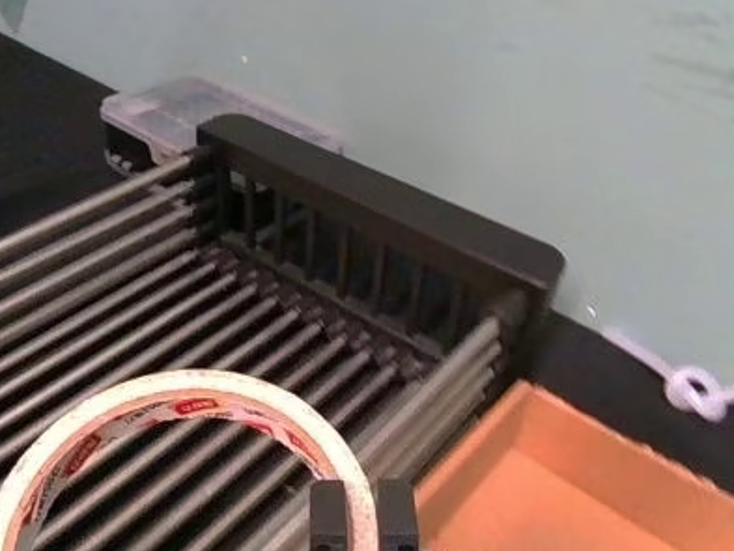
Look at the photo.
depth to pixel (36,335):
367 mm
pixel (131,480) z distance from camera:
310 mm
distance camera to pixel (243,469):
317 mm
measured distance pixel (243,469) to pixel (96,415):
142 mm
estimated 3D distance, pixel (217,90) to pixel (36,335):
245 mm
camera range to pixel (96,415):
184 mm
